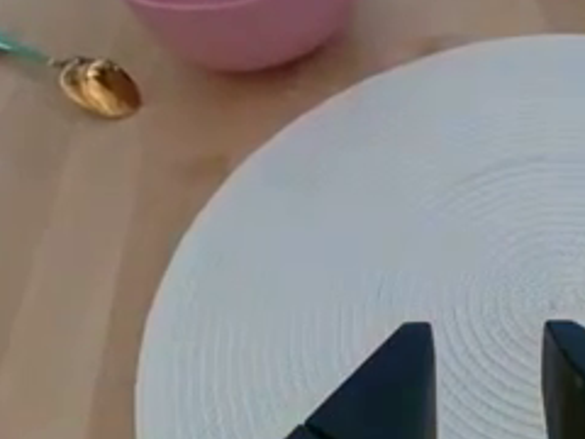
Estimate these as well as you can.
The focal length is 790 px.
Which one is more in the foreground, pixel (108,37) or pixel (215,181)? Tell me briefly.
=> Out of pixel (108,37) and pixel (215,181), closest to the camera is pixel (215,181).
What is the Euclidean distance between pixel (108,37) and pixel (132,240)? (in centimetres) Tell me briefly.
=> A straight line from pixel (108,37) to pixel (132,240) would be 19.0cm long.
How far off is pixel (215,181) from pixel (15,254)? (in centimetres) Tell me briefly.
=> The vector from pixel (15,254) to pixel (215,181) has a length of 10.6cm.
